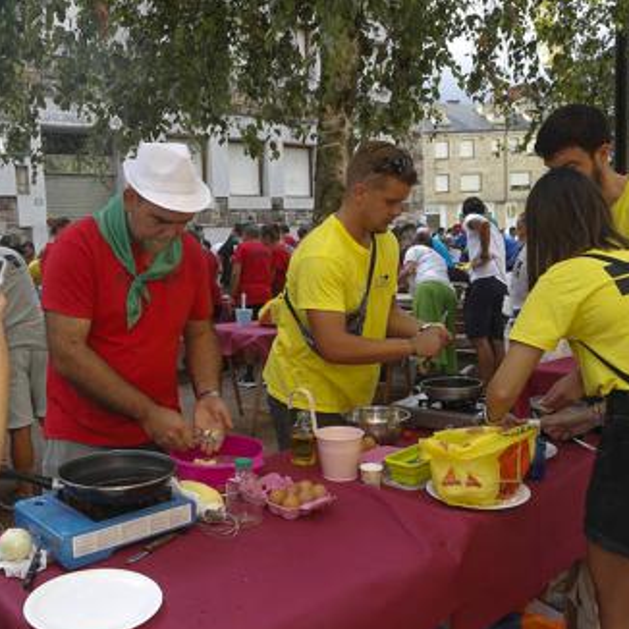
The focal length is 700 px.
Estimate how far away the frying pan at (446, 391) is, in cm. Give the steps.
Edges: (419, 389), (481, 389)
Real size ≈ 26.3 cm
Size in the image = 481 − 419 = 62 px
Depth = focal length × real size ÷ size in the image = 700 × 26.3 ÷ 62 = 296.9 cm
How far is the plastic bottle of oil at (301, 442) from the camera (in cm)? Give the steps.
Edges: (301, 411), (304, 467)
Real size ≈ 19.5 cm
Size in the image = √((304 − 301)² + (467 − 411)²) = 56 px
Depth = focal length × real size ÷ size in the image = 700 × 19.5 ÷ 56 = 243.8 cm
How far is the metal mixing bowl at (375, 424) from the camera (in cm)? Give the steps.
Edges: (347, 417), (410, 417)
Real size ≈ 24.7 cm
Size in the image = 410 − 347 = 63 px
Depth = focal length × real size ÷ size in the image = 700 × 24.7 ÷ 63 = 274.4 cm
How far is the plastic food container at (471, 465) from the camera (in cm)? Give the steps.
Edges: (419, 450), (536, 450)
Real size ≈ 34.5 cm
Size in the image = 536 − 419 = 117 px
Depth = focal length × real size ÷ size in the image = 700 × 34.5 ÷ 117 = 206.4 cm
